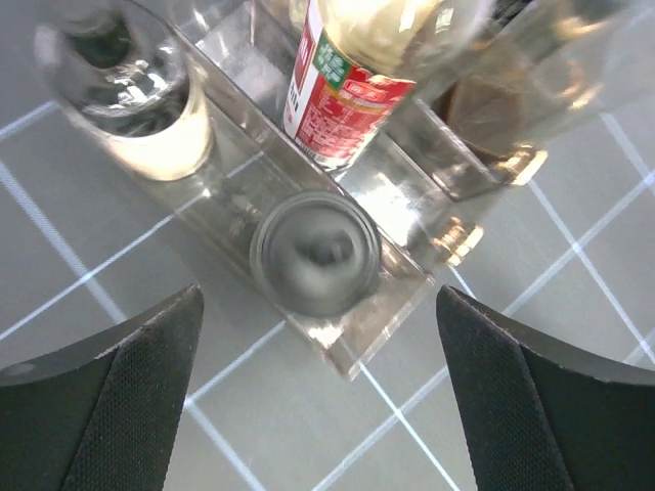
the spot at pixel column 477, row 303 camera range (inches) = 4.9
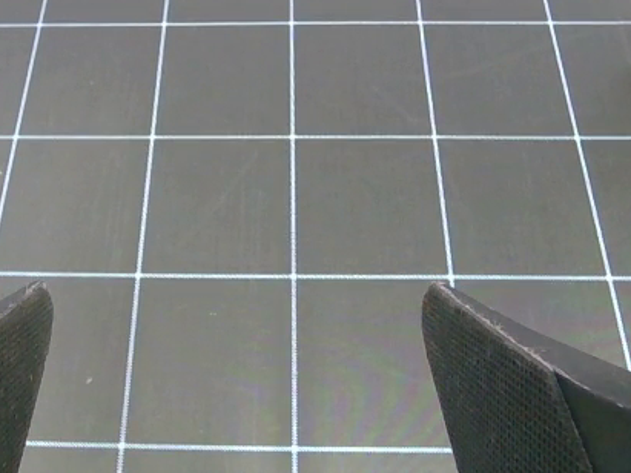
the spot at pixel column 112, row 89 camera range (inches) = 17.7
